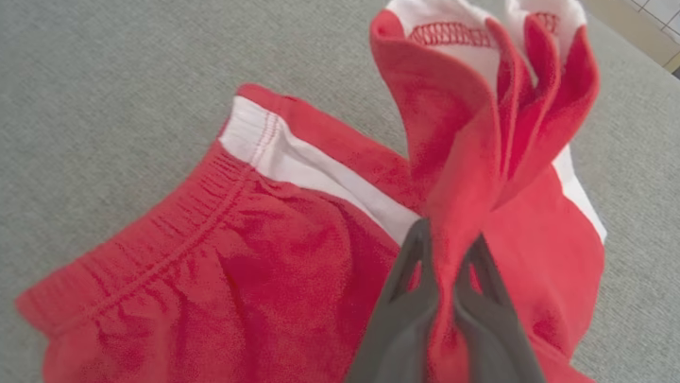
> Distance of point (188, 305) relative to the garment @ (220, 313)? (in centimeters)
1.2 centimeters
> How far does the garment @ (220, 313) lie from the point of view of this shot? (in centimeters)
18.2 centimeters
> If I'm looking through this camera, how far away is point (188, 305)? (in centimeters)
18.4 centimeters
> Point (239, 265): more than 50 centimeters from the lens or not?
No
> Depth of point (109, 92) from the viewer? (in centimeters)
23.1 centimeters
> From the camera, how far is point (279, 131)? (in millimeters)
211 millimeters
